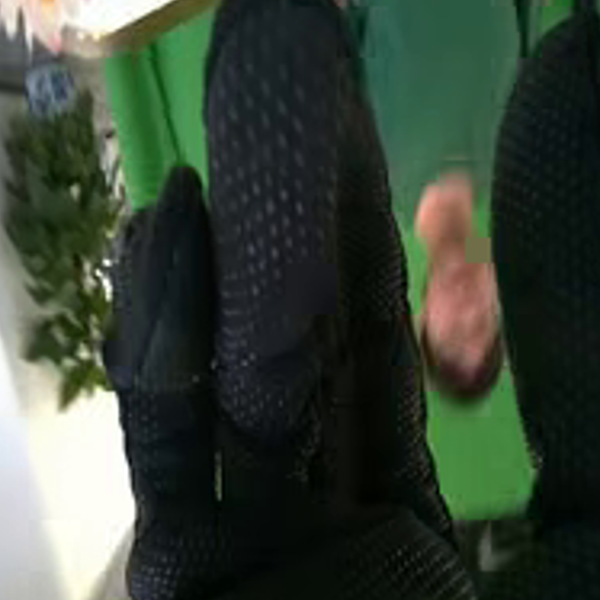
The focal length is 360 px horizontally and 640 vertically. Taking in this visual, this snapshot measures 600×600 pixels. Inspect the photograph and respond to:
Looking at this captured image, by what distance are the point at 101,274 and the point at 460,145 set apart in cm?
154.9

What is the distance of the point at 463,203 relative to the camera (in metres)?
0.849

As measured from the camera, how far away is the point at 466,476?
3.917 feet

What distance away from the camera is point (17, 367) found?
1.629m

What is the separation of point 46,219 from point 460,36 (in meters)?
1.737

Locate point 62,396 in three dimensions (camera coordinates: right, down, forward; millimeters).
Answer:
(-1160, 265, 1720)

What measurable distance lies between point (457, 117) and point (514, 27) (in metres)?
0.145

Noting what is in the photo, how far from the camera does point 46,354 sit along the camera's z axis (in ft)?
5.543

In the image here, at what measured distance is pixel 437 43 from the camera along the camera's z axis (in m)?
0.775

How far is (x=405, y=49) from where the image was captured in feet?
2.562

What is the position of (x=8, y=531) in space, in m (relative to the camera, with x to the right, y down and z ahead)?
(-1.424, 0.634, 1.698)

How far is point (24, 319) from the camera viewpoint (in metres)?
1.671

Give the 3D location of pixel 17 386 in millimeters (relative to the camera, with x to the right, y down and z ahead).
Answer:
(-1308, 226, 1622)

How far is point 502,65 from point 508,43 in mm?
26

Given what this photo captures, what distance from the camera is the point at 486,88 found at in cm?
79.7

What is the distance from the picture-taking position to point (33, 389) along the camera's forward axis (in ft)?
5.509
